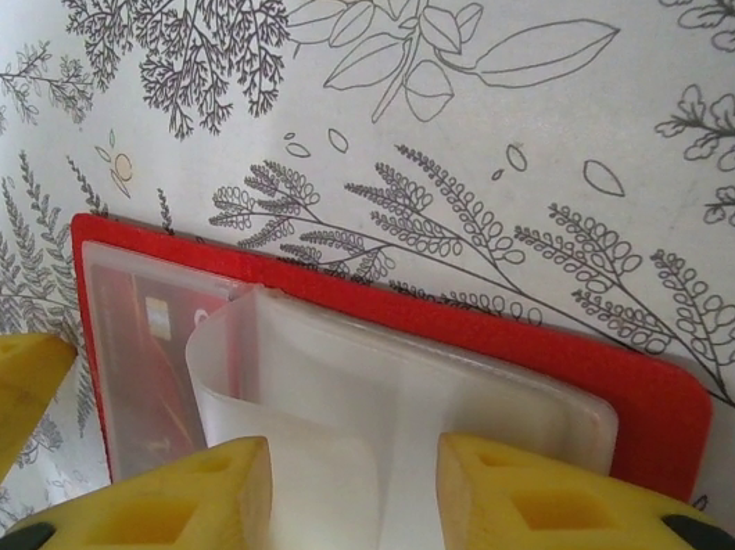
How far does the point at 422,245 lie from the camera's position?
0.099 m

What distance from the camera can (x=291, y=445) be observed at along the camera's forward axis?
0.119m

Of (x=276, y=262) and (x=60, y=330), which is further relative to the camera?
(x=60, y=330)

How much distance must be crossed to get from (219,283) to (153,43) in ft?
0.195

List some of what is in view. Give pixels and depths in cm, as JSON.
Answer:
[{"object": "worktop", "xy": [524, 89], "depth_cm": 8.2}, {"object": "card holder", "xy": [649, 407], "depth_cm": 8.2}]

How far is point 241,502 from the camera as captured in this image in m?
0.073

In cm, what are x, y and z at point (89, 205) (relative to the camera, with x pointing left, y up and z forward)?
(8.2, 2.1, 15.6)

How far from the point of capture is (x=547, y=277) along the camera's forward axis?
88 millimetres

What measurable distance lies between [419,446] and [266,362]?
3.9 cm

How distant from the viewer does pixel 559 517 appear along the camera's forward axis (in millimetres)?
75

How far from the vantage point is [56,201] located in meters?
0.166

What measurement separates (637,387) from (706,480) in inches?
0.66

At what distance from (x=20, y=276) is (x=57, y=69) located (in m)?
0.083

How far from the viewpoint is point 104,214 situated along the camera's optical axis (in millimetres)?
153

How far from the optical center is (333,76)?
0.100 meters

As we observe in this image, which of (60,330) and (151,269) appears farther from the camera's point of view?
(60,330)

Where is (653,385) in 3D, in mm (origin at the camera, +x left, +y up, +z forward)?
(-42, -16, 81)

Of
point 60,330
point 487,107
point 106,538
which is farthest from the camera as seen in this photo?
point 60,330
